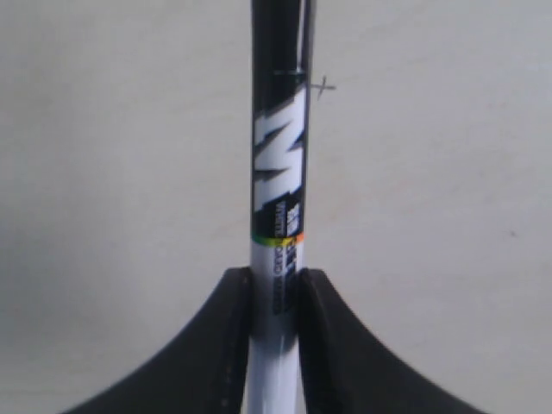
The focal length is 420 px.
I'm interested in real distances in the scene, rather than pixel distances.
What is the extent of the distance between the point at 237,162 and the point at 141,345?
92 mm

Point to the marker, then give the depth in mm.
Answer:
[278,198], 100 mm

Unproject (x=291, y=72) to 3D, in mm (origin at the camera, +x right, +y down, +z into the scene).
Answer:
(4, -25, 93)

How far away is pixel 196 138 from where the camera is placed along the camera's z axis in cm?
16.6

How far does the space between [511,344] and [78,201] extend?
0.198 m

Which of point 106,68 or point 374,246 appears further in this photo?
point 374,246

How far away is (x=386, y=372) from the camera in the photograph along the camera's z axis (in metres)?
0.071

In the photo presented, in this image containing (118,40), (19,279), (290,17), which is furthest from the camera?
(19,279)

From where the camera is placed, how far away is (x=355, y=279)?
0.601ft

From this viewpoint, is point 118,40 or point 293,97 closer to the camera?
point 293,97

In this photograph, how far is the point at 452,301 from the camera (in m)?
0.187

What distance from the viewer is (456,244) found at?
180mm

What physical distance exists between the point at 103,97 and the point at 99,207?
4.3 centimetres

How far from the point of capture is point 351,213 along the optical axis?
0.575 ft

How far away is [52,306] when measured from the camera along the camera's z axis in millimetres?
181

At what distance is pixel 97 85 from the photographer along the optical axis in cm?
16.0

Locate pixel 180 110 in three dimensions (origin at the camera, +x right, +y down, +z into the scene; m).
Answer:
(-0.036, -0.030, 0.163)

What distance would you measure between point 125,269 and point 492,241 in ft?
0.507
